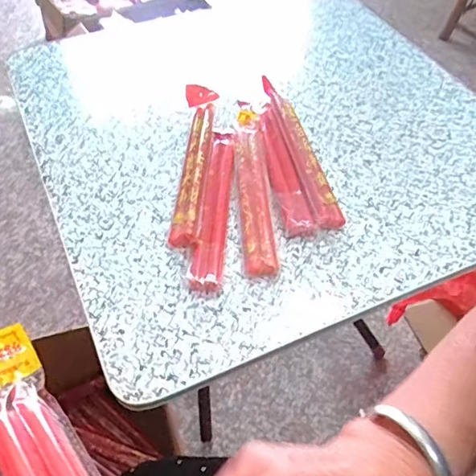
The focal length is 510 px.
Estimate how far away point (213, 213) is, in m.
0.631
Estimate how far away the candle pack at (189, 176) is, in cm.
67.6
